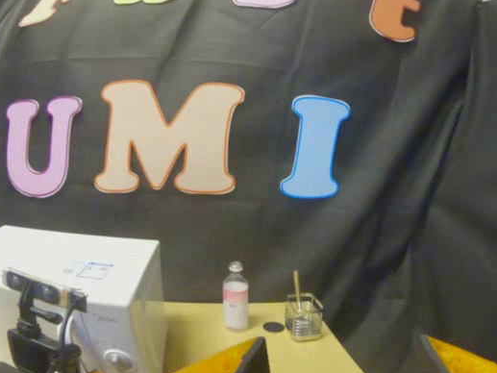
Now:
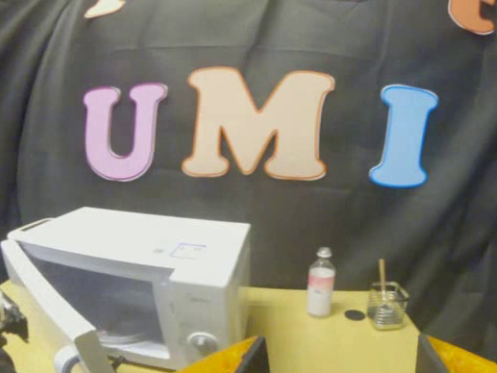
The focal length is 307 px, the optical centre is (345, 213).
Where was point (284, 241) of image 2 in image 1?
[198, 255]
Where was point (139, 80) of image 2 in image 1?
[57, 93]
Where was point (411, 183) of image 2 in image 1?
[323, 194]
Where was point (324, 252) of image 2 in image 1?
[235, 266]
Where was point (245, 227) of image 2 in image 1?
[153, 244]
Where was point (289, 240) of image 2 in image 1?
[203, 254]
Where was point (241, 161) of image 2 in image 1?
[151, 176]
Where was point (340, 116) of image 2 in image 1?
[251, 129]
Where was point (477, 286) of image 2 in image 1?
[398, 293]
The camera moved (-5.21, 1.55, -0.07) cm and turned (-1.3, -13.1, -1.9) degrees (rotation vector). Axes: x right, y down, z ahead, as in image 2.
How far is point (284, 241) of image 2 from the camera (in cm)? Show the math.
Match in image 1: (198, 255)
Lens distortion: too large to triangulate
Estimated depth ≈ 80.8 cm
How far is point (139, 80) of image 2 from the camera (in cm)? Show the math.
Match in image 1: (57, 93)
Lens distortion: too large to triangulate
Estimated depth ≈ 63.0 cm
